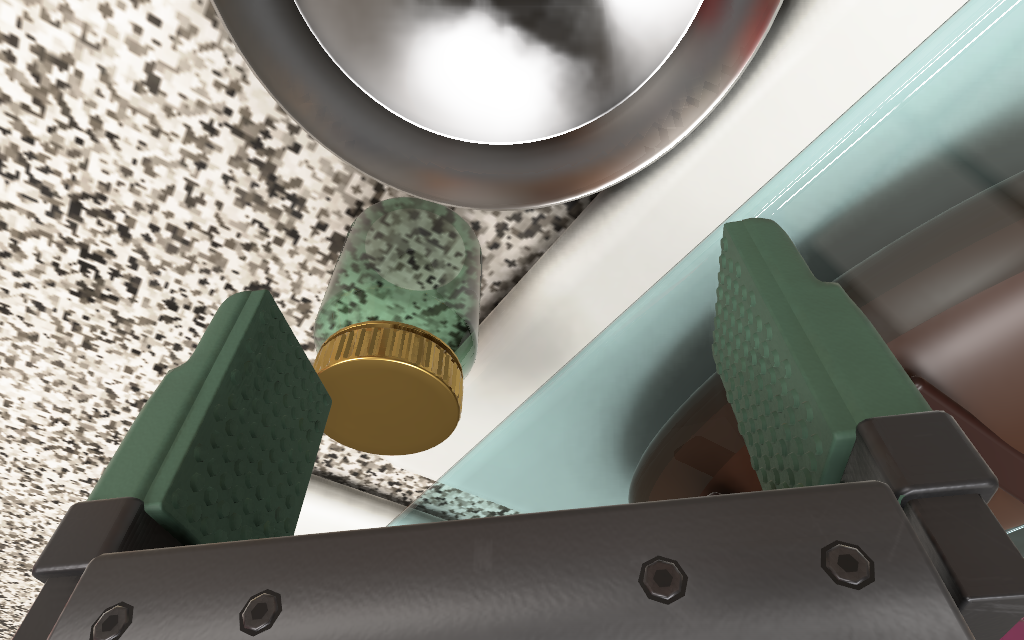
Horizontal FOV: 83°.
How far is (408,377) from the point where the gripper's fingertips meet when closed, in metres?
0.08

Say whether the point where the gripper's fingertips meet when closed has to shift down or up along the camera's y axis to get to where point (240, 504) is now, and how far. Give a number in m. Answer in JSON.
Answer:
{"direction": "down", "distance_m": 0.033}

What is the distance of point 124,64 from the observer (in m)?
0.23

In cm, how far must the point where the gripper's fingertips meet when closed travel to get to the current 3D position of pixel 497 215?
14.8

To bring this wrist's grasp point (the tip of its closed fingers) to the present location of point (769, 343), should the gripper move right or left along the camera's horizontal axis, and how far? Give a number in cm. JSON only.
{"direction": "right", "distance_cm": 4.5}

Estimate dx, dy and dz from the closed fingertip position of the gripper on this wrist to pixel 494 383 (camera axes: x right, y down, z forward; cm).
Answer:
(-0.7, 3.3, 17.3)

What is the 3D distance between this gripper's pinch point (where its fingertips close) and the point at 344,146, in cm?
12.1

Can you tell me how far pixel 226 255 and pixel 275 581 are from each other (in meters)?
0.26

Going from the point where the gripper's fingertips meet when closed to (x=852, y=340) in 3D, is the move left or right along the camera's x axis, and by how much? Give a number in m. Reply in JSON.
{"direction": "right", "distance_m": 0.052}

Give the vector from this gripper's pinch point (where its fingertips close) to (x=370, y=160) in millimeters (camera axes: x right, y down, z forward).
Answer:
(-51, -61, 88)

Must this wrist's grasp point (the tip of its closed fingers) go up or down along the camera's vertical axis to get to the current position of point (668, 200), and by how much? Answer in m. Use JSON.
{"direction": "up", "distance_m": 0.049}

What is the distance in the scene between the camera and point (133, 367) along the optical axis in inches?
13.31

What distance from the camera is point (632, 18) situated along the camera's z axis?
211 mm

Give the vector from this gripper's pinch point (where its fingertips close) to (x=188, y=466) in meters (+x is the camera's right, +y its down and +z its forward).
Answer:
(-0.049, 0.023, -0.039)

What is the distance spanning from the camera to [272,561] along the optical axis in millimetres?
67

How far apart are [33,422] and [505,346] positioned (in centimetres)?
31.9

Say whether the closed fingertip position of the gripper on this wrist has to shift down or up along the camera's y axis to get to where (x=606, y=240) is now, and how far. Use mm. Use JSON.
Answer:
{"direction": "up", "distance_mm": 34}

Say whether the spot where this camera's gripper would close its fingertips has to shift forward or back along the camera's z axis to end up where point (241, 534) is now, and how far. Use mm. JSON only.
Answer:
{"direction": "back", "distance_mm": 28}

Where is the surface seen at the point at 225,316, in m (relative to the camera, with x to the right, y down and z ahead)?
(-0.058, -0.001, 0.117)

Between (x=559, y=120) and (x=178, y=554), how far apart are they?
20.7 cm
